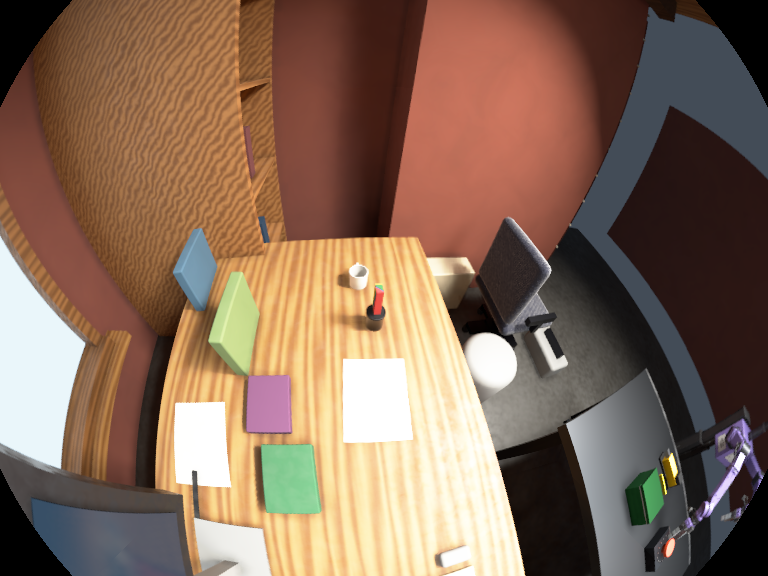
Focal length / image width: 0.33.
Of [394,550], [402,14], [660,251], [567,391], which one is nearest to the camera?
[394,550]

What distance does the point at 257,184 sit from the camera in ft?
3.490

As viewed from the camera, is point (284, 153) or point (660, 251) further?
point (660, 251)

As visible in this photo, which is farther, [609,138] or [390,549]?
[609,138]

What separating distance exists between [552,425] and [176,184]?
2.703 metres

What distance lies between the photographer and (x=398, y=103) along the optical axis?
47.91 inches

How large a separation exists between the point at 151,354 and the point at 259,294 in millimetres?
1446

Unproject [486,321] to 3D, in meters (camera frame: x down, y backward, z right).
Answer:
(0.262, -1.881, 0.802)

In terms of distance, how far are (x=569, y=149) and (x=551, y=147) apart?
0.188 m

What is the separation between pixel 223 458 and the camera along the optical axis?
57.5cm

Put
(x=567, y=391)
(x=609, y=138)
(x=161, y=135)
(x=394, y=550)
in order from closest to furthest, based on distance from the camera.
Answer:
(x=394, y=550) < (x=161, y=135) < (x=609, y=138) < (x=567, y=391)

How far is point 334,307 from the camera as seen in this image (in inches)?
40.81

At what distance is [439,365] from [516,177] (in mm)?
1334

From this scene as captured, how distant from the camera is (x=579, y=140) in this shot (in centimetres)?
121.1

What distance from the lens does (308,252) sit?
123.7 centimetres

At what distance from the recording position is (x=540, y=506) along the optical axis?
3.376 ft

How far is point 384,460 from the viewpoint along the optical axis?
0.668 meters

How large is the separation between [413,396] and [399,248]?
774mm

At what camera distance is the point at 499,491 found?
600mm

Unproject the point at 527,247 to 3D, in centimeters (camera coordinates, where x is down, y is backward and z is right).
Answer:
(-20.8, -115.9, 73.6)

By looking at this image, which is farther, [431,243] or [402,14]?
[431,243]

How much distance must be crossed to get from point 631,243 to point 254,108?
6016 mm

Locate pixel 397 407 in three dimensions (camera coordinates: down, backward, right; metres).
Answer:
(0.398, -0.789, 0.045)
